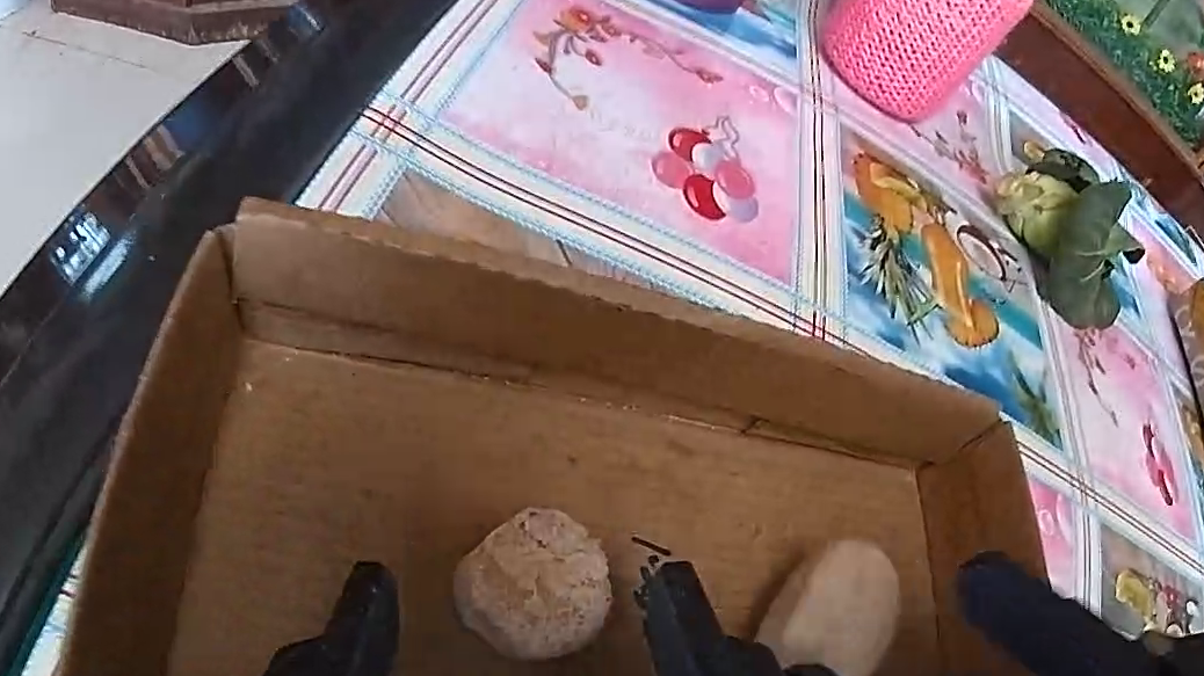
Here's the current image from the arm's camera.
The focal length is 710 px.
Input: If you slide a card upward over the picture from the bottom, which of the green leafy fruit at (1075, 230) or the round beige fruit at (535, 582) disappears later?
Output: the green leafy fruit
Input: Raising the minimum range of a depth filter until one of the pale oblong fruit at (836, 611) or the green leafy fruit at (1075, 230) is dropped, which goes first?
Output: the pale oblong fruit
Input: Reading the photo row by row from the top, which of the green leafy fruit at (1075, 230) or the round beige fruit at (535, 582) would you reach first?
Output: the green leafy fruit
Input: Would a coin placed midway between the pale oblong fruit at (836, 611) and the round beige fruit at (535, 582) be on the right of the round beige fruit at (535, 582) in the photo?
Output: yes
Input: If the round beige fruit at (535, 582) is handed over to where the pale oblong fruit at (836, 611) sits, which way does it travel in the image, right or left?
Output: right
